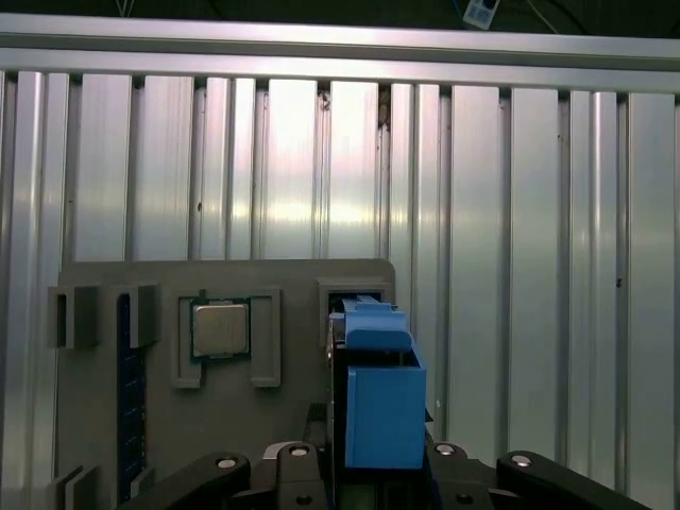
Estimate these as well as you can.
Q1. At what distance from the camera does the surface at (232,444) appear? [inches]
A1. 10.1 in

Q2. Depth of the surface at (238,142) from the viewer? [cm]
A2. 27.3 cm

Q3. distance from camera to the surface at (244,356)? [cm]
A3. 25.7 cm

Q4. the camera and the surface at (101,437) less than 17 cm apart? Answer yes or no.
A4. no

